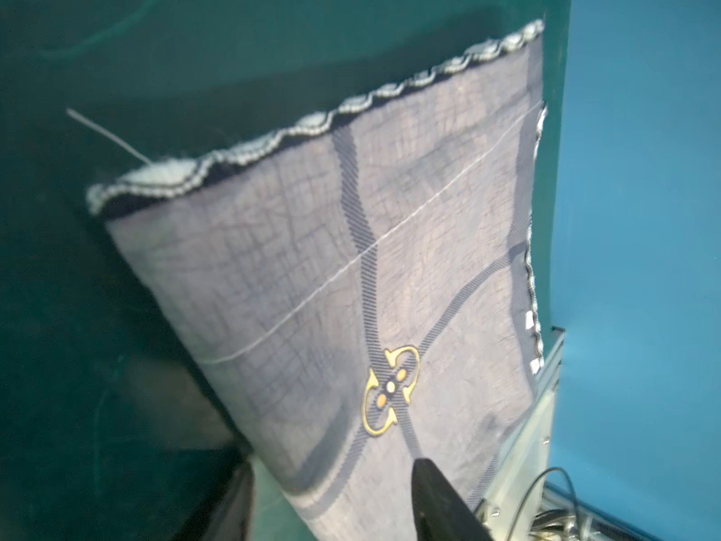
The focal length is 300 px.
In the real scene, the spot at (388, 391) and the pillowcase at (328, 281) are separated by 0.06 meters, point to point.
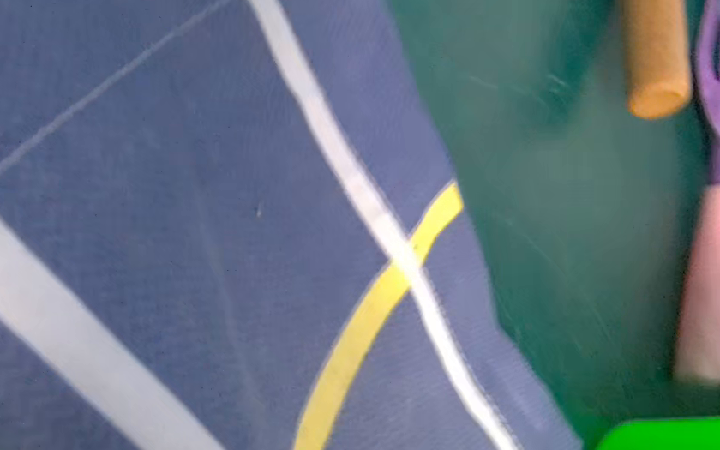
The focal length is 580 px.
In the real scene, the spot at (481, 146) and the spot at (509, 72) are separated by 0.03 meters, point to point.
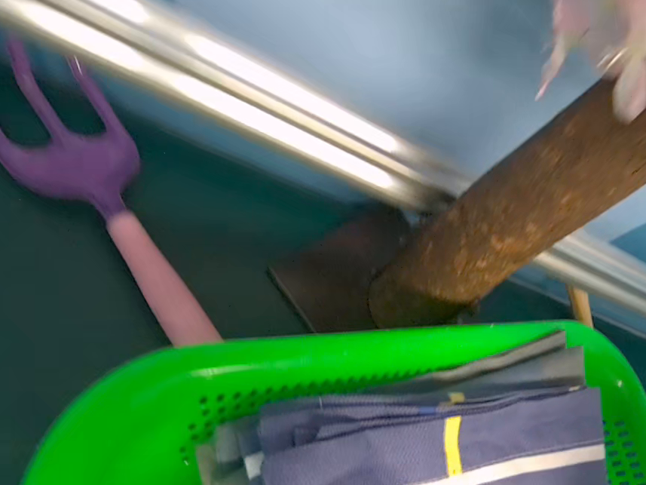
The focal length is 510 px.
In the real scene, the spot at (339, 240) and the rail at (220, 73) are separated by 0.13 meters, point to point.
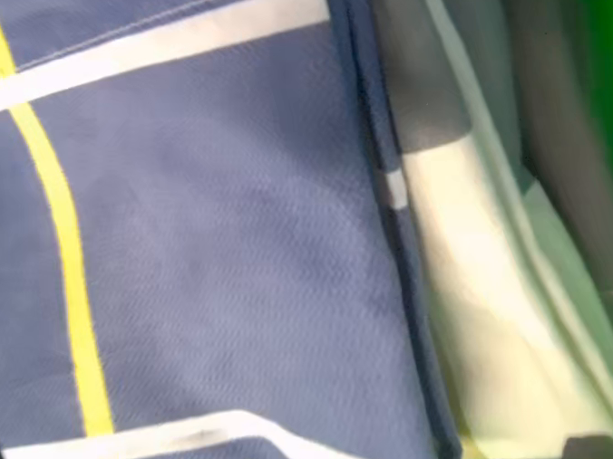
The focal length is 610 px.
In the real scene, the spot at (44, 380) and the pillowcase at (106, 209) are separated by 0.05 meters, point to point.
